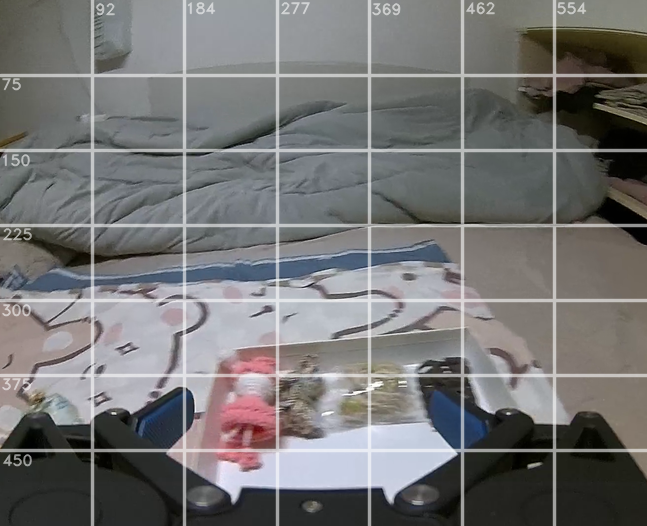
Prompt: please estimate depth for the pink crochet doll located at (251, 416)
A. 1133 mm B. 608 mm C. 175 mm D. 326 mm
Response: D

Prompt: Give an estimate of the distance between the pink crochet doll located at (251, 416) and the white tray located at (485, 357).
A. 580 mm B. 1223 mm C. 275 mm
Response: C

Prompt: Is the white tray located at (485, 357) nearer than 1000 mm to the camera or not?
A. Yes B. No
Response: A

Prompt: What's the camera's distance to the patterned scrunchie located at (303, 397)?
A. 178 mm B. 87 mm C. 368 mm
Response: C

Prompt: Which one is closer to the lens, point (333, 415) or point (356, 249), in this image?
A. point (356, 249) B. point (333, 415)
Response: B

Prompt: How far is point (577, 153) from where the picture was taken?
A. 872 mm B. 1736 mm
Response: A

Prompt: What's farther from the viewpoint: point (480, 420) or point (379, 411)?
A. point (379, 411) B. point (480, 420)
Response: A

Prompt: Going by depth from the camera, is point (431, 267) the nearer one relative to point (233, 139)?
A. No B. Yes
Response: B

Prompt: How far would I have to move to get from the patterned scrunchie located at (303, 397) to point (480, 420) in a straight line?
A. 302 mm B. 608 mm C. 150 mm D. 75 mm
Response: A

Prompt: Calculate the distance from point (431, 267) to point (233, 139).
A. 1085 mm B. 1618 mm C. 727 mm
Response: C

